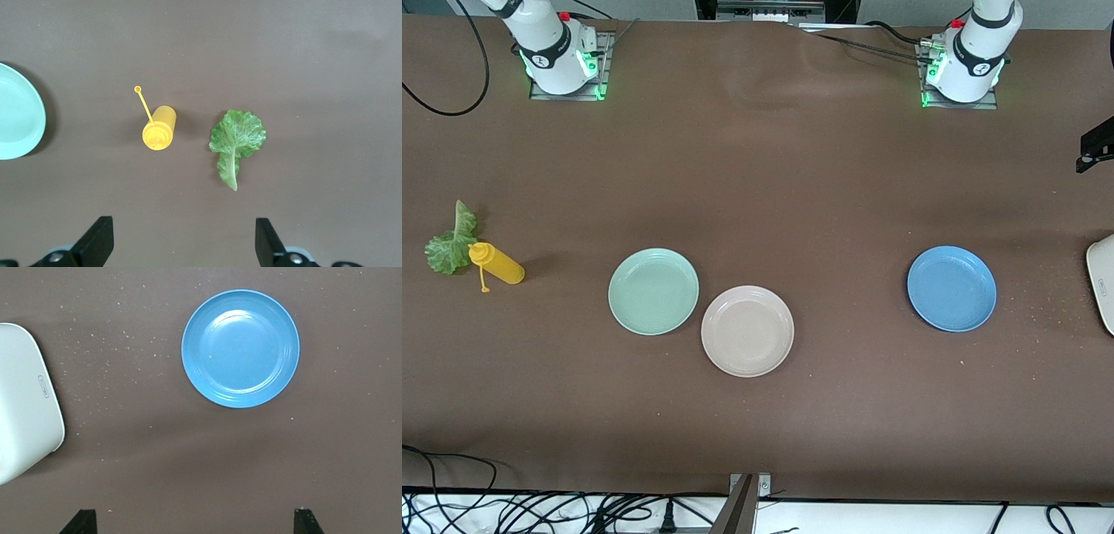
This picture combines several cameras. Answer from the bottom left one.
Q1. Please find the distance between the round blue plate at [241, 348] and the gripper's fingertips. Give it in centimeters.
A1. 43

